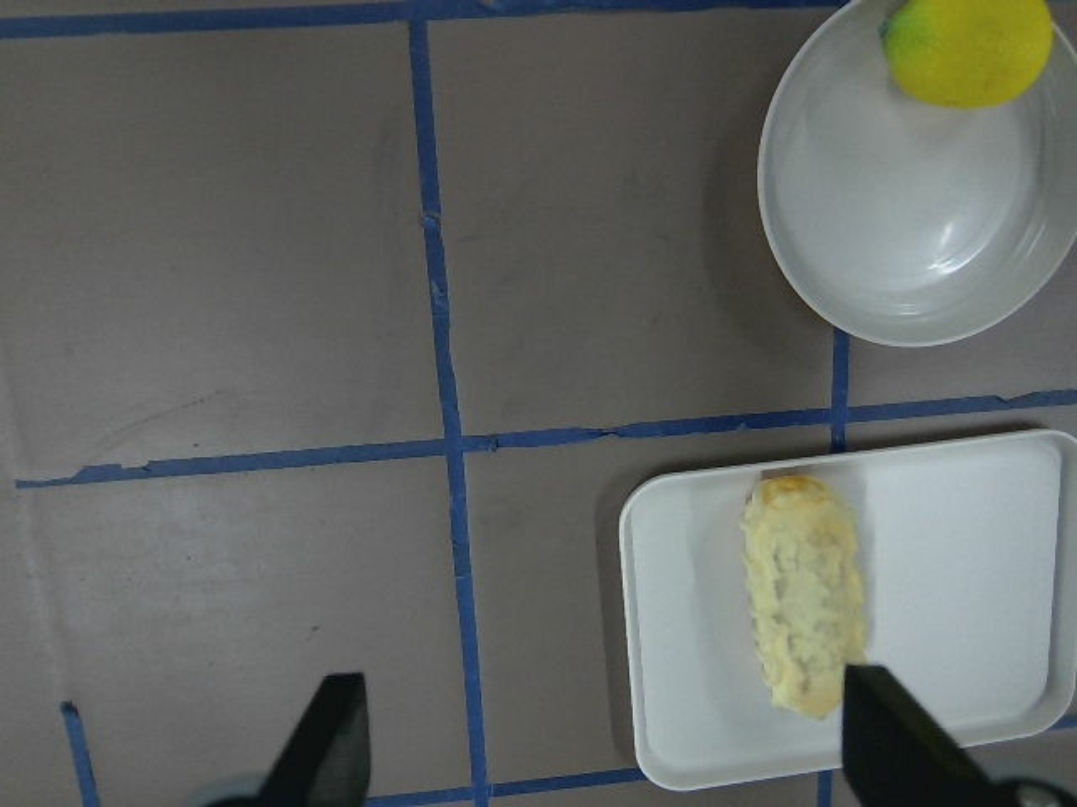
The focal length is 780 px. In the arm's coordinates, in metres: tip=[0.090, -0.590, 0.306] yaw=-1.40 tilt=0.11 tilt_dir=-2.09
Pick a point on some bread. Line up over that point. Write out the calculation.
Bread: at (805, 587)
Spot straight below the gripper: (520, 418)
Error right in the picture ≈ 0.164 m
Error up in the picture ≈ -0.100 m
Picture right, in the arm's axes = (cos(yaw), sin(yaw)) = (cos(-1.40), sin(-1.40)) = (0.170, -0.985)
Picture up, in the arm's axes = (-sin(yaw), cos(yaw)) = (0.985, 0.170)
Move = error right * picture right + error up * picture up = 0.164 * (0.170, -0.985) + (-0.100) * (0.985, 0.170) = (-0.071, -0.179) m
Target = tip + move = (0.090, -0.590) + (-0.071, -0.179) = (0.019, -0.769) m
Distance to move = sqrt((-0.071)^2 + (-0.179)^2) = 0.193 m
Lined up before moving (within 0.02 m)? 0.193 >= 0.02, so no
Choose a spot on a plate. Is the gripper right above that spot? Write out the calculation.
Plate: at (966, 522)
Spot straight below the gripper: (520, 418)
Error right in the picture ≈ 0.290 m
Error up in the picture ≈ -0.079 m
Picture right, in the arm's axes = (cos(yaw), sin(yaw)) = (cos(-1.40), sin(-1.40)) = (0.170, -0.985)
Picture up, in the arm's axes = (-sin(yaw), cos(yaw)) = (0.985, 0.170)
Move = error right * picture right + error up * picture up = 0.290 * (0.170, -0.985) + (-0.079) * (0.985, 0.170) = (-0.029, -0.299) m
Target = tip + move = (0.090, -0.590) + (-0.029, -0.299) = (0.061, -0.889) m
Distance to move = sqrt((-0.029)^2 + (-0.299)^2) = 0.300 m
Lined up (within 0.02 m)? 0.300 >= 0.02, so no
